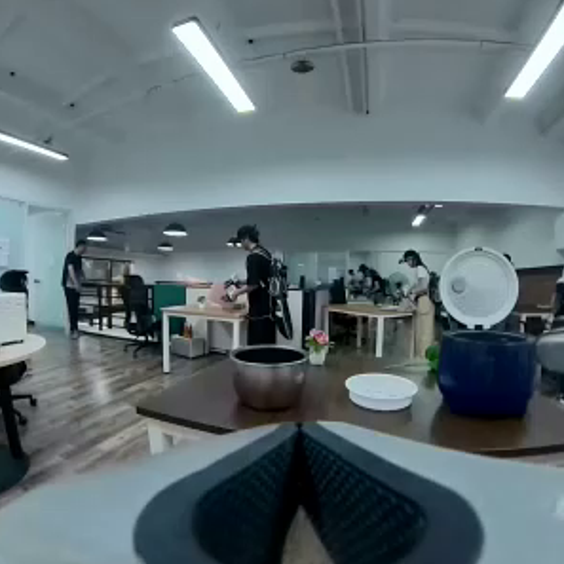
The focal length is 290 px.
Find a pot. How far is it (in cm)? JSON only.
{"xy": [268, 376], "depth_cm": 70.3}
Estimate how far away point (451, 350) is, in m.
0.714
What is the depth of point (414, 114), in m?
3.233
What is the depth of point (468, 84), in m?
2.597
